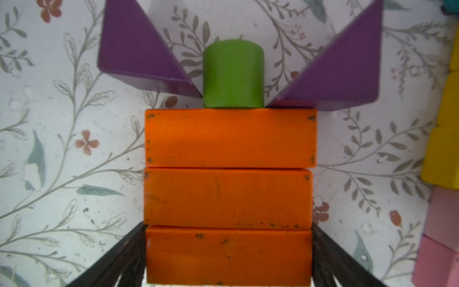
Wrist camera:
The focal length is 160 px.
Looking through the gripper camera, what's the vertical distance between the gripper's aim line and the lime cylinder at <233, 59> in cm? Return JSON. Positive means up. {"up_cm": 8.6}
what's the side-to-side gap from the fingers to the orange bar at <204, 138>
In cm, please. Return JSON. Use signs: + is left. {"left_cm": 1.2}
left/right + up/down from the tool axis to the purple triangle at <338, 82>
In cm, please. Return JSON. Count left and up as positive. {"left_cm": -4.5, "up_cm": 7.8}
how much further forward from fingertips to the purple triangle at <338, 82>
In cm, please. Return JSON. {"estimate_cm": 0.7}
